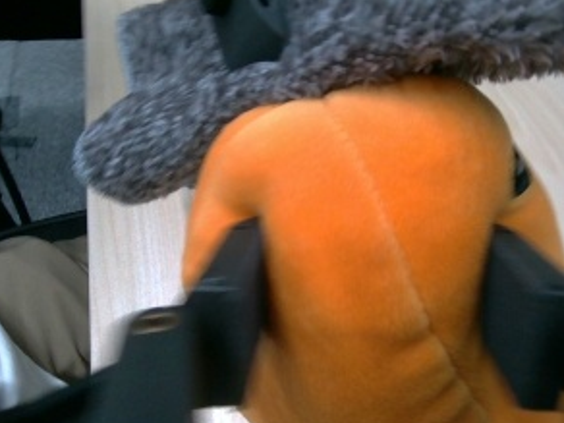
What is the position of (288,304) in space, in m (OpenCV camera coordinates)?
(0.002, 0.018, 0.083)

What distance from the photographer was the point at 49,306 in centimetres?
29.3

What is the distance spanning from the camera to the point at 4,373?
254 millimetres

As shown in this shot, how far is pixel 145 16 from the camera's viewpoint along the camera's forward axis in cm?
12.8

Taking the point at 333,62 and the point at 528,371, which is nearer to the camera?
the point at 528,371

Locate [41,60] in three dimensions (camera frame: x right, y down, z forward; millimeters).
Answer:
(-784, -496, 1469)

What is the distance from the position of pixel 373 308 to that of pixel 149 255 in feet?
0.55

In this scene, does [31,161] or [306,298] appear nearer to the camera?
[306,298]

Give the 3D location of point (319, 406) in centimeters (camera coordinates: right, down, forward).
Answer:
(0.8, 3.9, 8.4)

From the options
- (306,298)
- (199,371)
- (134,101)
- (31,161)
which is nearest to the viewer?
(199,371)

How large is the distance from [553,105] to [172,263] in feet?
0.83

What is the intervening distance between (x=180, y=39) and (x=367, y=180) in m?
0.07

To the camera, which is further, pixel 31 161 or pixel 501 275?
pixel 31 161

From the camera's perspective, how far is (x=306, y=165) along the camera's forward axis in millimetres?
93

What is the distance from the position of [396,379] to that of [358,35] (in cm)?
7.1

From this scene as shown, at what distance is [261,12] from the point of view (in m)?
0.10

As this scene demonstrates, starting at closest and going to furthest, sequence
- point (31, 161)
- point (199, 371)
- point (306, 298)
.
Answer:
1. point (199, 371)
2. point (306, 298)
3. point (31, 161)

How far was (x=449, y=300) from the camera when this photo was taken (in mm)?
76

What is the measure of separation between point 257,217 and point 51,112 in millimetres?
1439

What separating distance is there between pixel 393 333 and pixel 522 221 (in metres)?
0.04

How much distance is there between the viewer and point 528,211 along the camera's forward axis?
87mm

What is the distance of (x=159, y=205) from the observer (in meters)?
0.24

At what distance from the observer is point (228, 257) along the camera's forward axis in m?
0.07
